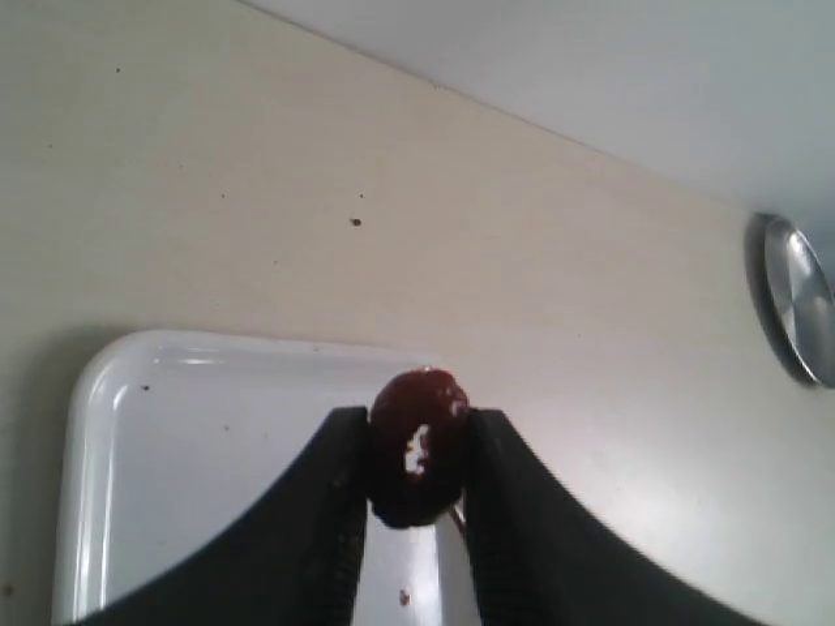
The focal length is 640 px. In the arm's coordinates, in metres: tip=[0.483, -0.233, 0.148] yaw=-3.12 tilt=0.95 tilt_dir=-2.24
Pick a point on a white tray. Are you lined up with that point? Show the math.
White tray: pixel (204, 416)
Where the gripper would land if lowered vertically: (123, 476)
Offset right in the picture ≈ 0.028 m
Offset up in the picture ≈ 0.023 m
Picture right, in the arm's axes = (cos(yaw), sin(yaw)) = (cos(-3.12), sin(-3.12)) = (-1.000, -0.022)
Picture up, in the arm's axes = (-sin(yaw), cos(yaw)) = (0.022, -1.000)
Move = offset right · picture right + offset up · picture up = 0.028 · (-1.000, -0.022) + 0.023 · (0.022, -1.000) = (-0.027, -0.024) m
Target = tip + move = (0.483, -0.233) + (-0.027, -0.024) = (0.456, -0.257) m
Length of the move = √((-0.027)² + (-0.024)²) = 0.036 m
Lined up (within 0.02 m)? 0.036 ≥ 0.02, so no
